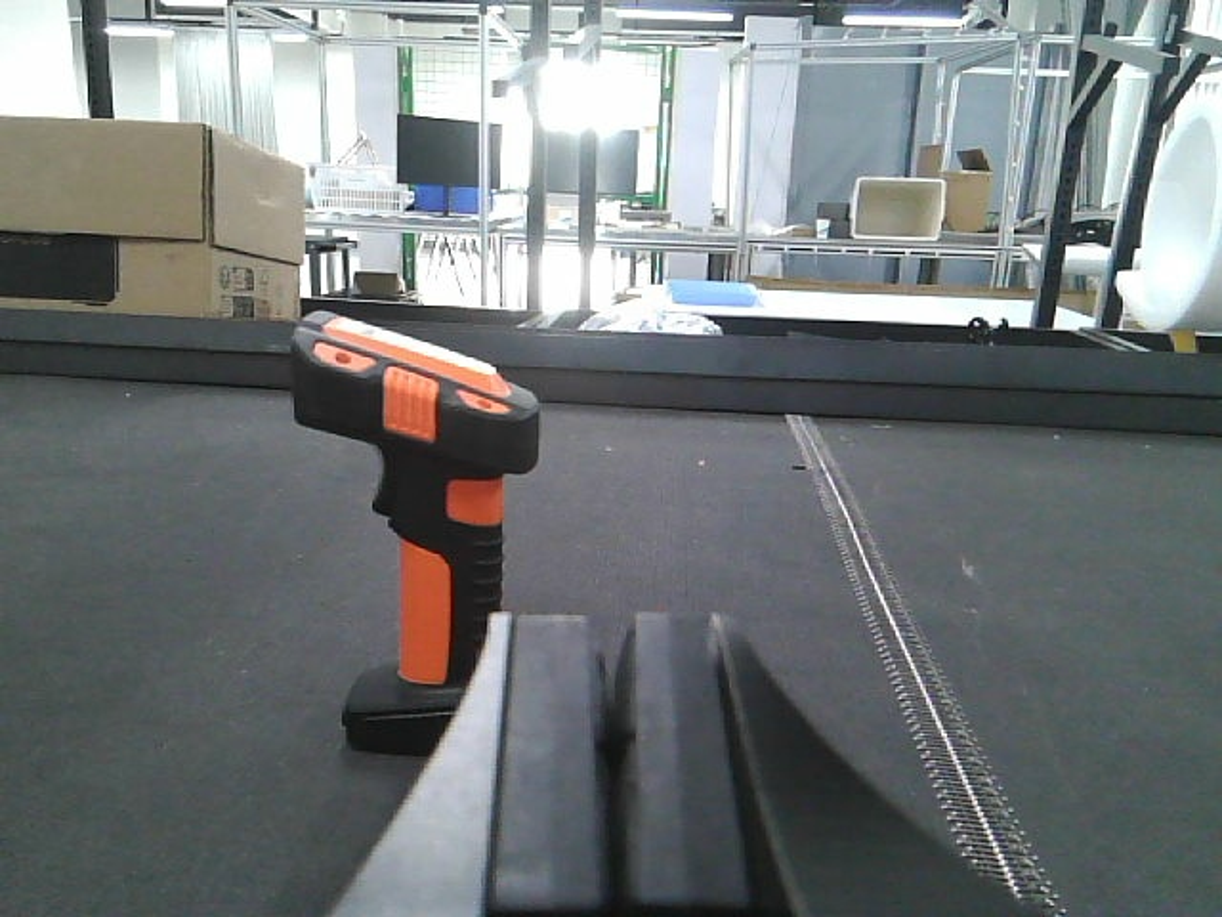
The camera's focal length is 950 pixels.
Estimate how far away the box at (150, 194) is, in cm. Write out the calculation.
True size ≈ 12.7 cm
Edge pixels: (146, 237), (159, 123)
Size in the image = √((159 − 146)² + (237 − 123)²) = 115 px
Depth = focal length × true size ÷ size in the image = 950 × 12.7 ÷ 115 = 104.9 cm
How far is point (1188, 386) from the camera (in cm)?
100.3
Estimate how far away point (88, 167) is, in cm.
107.7
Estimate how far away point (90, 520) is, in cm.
67.8
